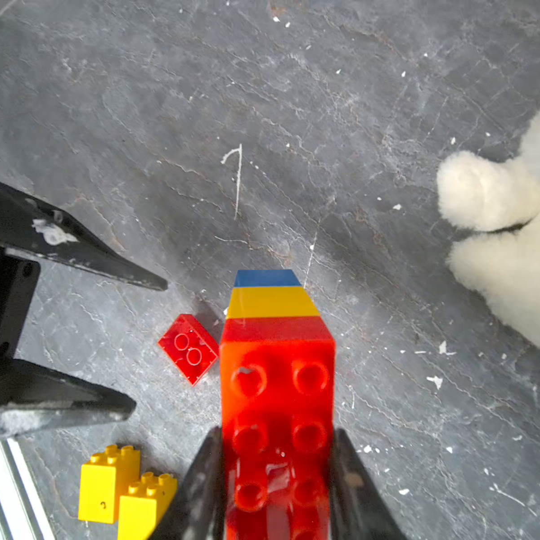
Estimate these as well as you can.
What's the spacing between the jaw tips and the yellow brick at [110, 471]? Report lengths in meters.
approx 0.222 meters
